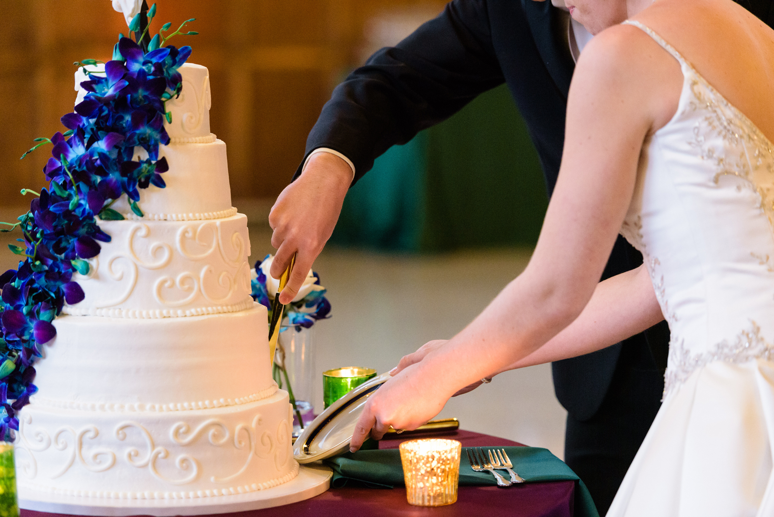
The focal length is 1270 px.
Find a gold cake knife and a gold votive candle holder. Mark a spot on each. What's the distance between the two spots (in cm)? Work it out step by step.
Gold cake knife: pixel (278, 310), depth ≈ 175.1 cm
Gold votive candle holder: pixel (431, 471), depth ≈ 145.8 cm
Offset in the image plane ≈ 26.5 cm
Depth offset = 175.1 - 145.8 = 29.3 cm
Distance = √(offset in the image plane² + depth offset²) = √(26.5² + 29.3²) = 39.5 cm
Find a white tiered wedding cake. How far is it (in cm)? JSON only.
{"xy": [164, 349], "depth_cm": 148.4}
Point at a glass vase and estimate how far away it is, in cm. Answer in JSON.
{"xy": [295, 372], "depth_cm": 184.5}
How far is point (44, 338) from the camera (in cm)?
148.7
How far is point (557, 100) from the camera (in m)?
2.01
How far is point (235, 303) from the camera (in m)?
1.55
